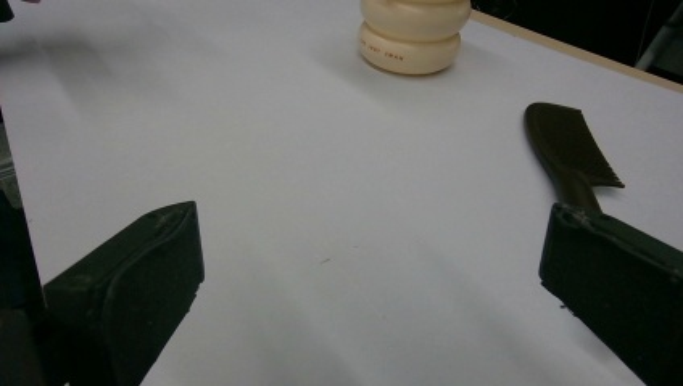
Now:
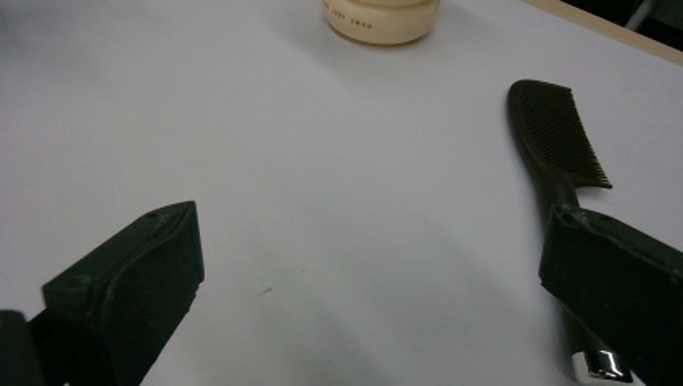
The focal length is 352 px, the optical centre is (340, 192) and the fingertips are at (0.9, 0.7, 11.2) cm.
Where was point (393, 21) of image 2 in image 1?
[420, 54]
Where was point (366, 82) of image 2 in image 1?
[399, 104]
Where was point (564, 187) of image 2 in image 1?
[582, 187]
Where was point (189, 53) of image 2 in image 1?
[244, 79]
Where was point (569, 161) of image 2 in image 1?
[584, 166]
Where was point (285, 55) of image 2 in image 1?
[328, 82]
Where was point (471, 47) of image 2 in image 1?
[489, 77]
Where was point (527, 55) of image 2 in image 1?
[539, 84]
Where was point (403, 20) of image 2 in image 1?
[429, 53]
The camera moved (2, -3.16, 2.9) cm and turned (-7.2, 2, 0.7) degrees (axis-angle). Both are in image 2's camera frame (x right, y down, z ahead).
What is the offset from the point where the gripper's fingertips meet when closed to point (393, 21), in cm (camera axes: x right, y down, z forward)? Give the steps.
Same point in image 1: (420, 54)
Lens distortion: small
Without the rotation = (420, 54) rotated by (7.2, -2, -0.7) degrees = (410, 0)
Disparity in y = 0 − 21 = -21 px
Pixels from centre = 0 − 192 = -192 px
Depth = (focal length × move down − pixels from centre × move ahead) / disparity = (352 × (-3.16) − (-192) × 2.9) / (-21) = (-1112.32 − (-556.8)) / (-21) = -555.52 / (-21) = 26.5 cm
Right of the camera = (x − centre x) × depth / focal length = (393 − 340) × 26.5 / 352 = 4.0 cm
Down from the camera = (y − centre y) × depth / focal length = (21 − 192) × 26.5 / 352 = -12.9 cm
From the fingertips = (right, down, depth) − fingertips = (4.0, -12.9, 26.5) − (0.9, 0.7, 11.2) = (3.1, -13.6, 15.3) cm
Is that point where the fingertips would close? no
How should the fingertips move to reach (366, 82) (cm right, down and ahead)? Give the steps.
Same point in image 1: (399, 104)
Lens distortion: small
Without the rotation = (399, 104) rotated by (7.2, -2, -0.7) degrees = (387, 55)
Disparity in y = 55 − 82 = -27 px
Pixels from centre = 55 − 192 = -137 px
Depth = (focal length × move down − pixels from centre × move ahead) / disparity = (352 × (-3.16) − (-137) × 2.9) / (-27) = (-1112.32 − (-397.3)) / (-27) = -715.02 / (-27) = 26.5 cm
Right of the camera = (x − centre x) × depth / focal length = (366 − 340) × 26.5 / 352 = 2.0 cm
Down from the camera = (y − centre y) × depth / focal length = (82 − 192) × 26.5 / 352 = -8.3 cm
From the fingertips = (right, down, depth) − fingertips = (2.0, -8.3, 26.5) − (0.9, 0.7, 11.2) = (1.1, -9.0, 15.3) cm
Is that point where the fingertips would close? no
